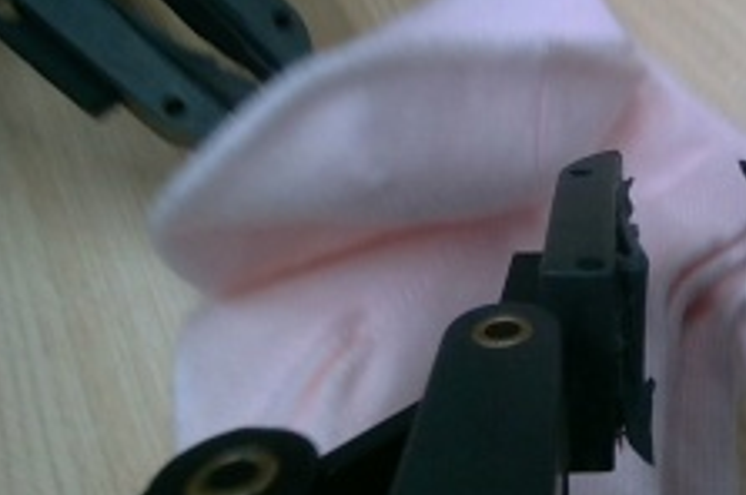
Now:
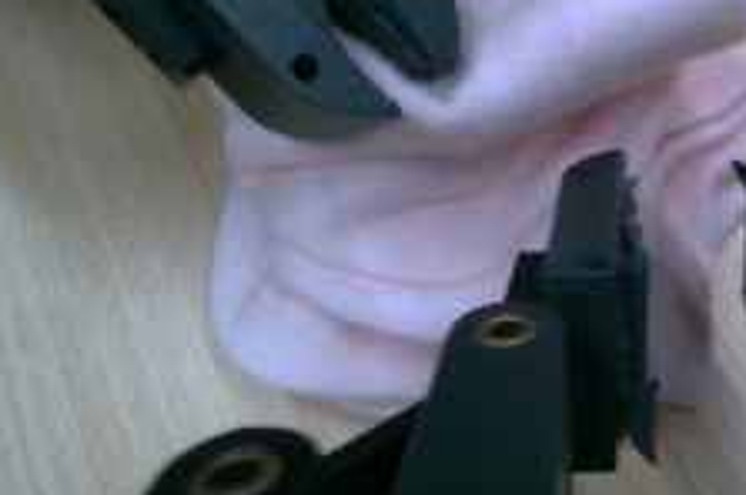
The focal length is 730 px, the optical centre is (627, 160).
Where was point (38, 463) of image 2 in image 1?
[59, 456]
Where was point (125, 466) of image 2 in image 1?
[133, 456]
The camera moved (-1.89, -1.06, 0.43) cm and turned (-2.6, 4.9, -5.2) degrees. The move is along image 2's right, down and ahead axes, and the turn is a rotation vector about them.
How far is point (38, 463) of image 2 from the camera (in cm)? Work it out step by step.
In image 1: (59, 456)
Lens distortion: small
Without the rotation = (59, 456) rotated by (2.6, -4.9, 5.2) degrees = (-63, 381)
Parallax in x = -63 − 38 = -101 px
Pixels from centre = -63 − 627 = -690 px
Depth = (focal length × move right − pixels from centre × move ahead) / parallax = (730 × (-1.89) − (-690) × 0.43) / (-101) = (-1379.7 − (-296.7)) / (-101) = -1083 / (-101) = 10.7 cm
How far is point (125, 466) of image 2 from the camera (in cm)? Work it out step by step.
In image 1: (133, 456)
Lens distortion: small
Without the rotation = (133, 456) rotated by (2.6, -4.9, 5.2) degrees = (20, 385)
Parallax in x = 20 − 125 = -105 px
Pixels from centre = 20 − 627 = -607 px
Depth = (focal length × move right − pixels from centre × move ahead) / parallax = (730 × (-1.89) − (-607) × 0.43) / (-105) = (-1379.7 − (-261.01)) / (-105) = -1118.69 / (-105) = 10.7 cm
